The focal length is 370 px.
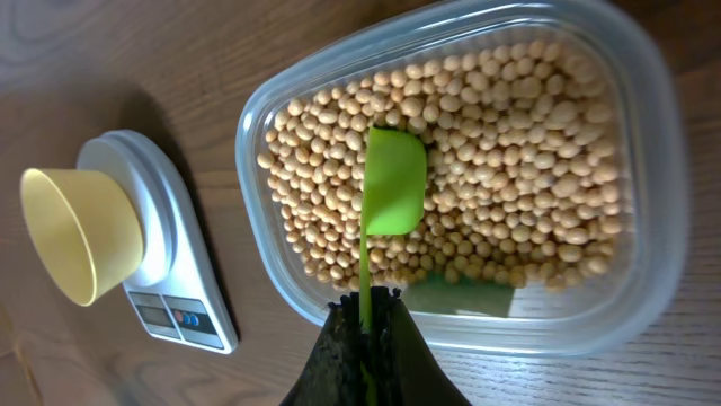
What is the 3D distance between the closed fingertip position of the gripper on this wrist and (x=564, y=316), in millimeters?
73

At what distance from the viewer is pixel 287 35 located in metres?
0.23

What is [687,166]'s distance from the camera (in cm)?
14.4

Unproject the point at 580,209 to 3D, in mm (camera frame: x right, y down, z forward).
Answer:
(79, 3, 129)

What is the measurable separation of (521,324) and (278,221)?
0.11 metres

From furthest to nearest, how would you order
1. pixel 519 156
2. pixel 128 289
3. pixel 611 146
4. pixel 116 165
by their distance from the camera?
1. pixel 128 289
2. pixel 116 165
3. pixel 519 156
4. pixel 611 146

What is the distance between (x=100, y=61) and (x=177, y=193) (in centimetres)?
16.5

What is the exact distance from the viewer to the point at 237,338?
1.122ft

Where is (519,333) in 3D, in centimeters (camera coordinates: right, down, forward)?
(5.6, 4.5, 12.5)

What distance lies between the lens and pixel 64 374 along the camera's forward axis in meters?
0.71

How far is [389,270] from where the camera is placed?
0.571 feet

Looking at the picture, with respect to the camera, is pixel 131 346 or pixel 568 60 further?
pixel 131 346

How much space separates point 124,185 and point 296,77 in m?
0.24

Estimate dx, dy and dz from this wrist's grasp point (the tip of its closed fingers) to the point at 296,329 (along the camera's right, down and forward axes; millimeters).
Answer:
(-49, 71, 204)

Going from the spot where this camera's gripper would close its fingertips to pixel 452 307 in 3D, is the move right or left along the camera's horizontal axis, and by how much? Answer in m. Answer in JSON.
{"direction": "right", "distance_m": 0.039}

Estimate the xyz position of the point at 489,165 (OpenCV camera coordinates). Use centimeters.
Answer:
(5.2, -1.4, 14.3)

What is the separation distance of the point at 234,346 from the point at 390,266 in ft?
0.77

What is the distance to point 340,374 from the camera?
0.211ft

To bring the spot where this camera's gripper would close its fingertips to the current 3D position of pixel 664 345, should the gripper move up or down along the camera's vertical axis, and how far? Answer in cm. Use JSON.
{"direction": "down", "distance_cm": 3.1}

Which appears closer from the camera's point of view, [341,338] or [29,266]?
[341,338]

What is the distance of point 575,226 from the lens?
0.13 meters

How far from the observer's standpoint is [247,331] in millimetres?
337

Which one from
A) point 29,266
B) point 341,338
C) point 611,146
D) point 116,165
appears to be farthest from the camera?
point 29,266

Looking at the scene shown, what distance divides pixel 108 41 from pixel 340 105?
1.000 ft

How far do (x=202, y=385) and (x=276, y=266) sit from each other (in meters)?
0.33

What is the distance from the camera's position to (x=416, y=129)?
0.15m

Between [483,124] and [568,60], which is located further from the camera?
[483,124]
